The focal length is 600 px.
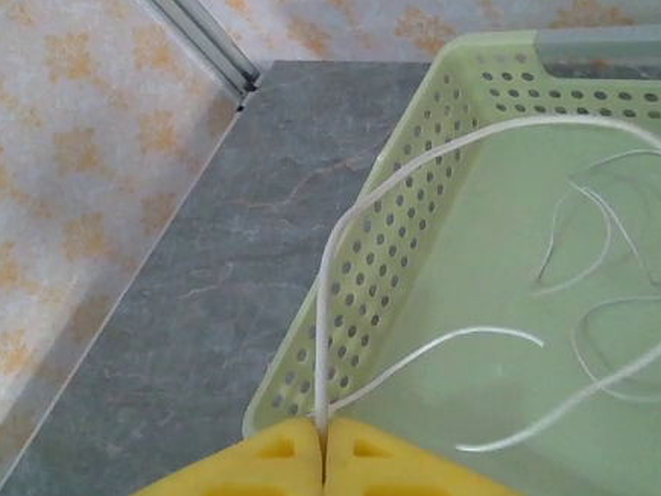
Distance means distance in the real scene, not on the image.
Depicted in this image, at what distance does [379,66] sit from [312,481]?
53.3cm

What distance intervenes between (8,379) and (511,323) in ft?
1.700

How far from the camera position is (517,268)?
379mm

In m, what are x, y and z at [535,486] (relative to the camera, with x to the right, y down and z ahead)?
(0.107, 0.124, 0.314)

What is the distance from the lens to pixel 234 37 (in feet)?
2.195

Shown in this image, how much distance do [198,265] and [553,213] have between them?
1.065 feet

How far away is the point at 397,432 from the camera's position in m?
0.369

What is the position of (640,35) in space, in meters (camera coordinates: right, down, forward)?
(0.168, -0.115, 0.316)

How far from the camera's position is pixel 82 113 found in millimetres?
608

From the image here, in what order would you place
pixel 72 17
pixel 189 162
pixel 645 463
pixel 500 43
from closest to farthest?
pixel 645 463 < pixel 500 43 < pixel 72 17 < pixel 189 162

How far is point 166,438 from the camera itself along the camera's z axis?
0.473m

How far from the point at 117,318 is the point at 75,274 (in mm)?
94

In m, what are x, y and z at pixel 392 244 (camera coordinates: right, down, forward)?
(0.041, -0.003, 0.393)

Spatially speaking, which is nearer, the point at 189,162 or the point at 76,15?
the point at 76,15

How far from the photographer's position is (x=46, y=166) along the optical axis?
1.949 feet

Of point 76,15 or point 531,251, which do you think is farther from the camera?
point 76,15

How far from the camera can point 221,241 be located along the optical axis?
1.835 feet

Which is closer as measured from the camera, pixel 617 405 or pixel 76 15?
pixel 617 405

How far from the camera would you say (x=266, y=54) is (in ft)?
2.180

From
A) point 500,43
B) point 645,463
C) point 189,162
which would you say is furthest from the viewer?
point 189,162

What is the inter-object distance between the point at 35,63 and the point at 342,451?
23.57 inches

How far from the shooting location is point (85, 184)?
626 millimetres

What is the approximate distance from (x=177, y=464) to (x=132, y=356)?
129 mm
